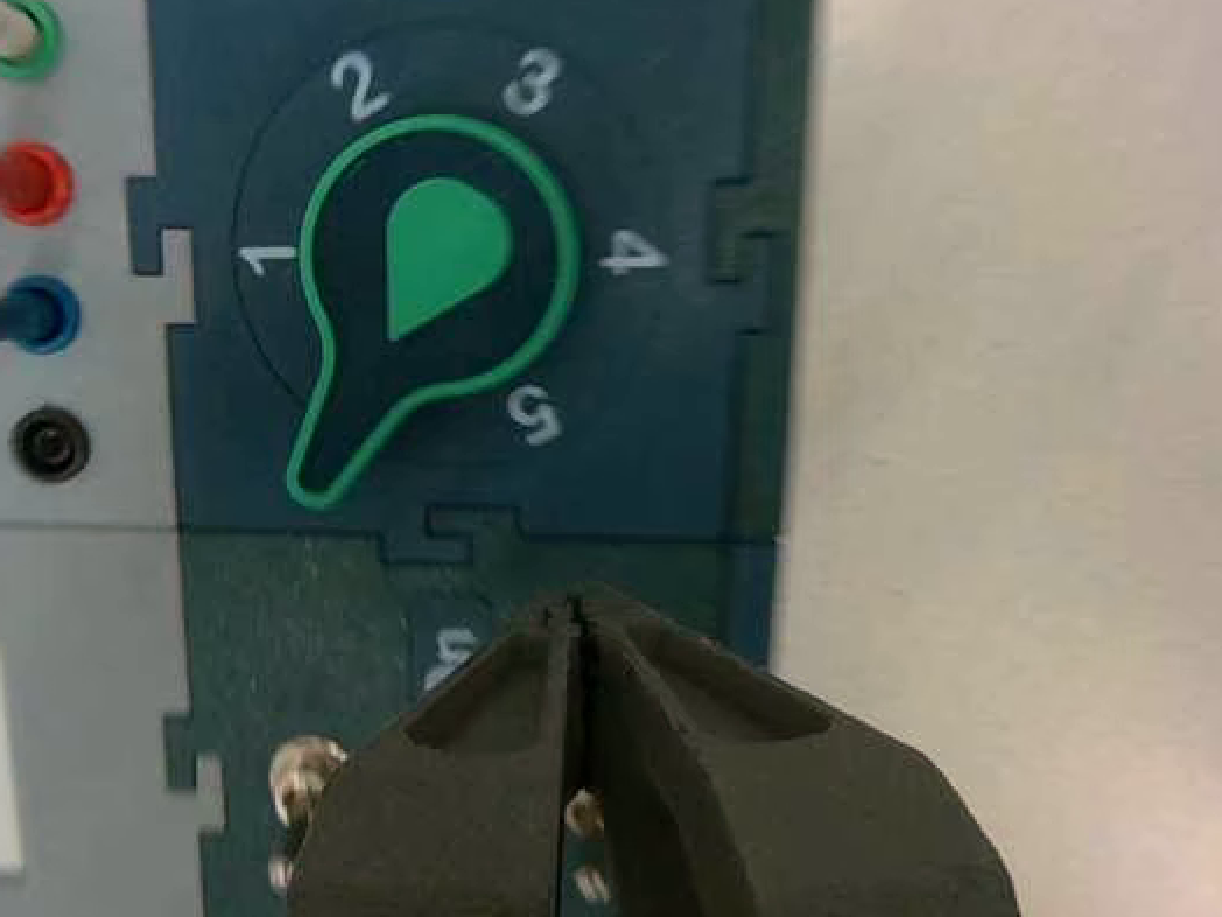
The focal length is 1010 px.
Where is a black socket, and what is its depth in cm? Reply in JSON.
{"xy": [47, 439], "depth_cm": 18.0}
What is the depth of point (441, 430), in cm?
17.9
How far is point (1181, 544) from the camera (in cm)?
27.0
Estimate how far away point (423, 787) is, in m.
0.081
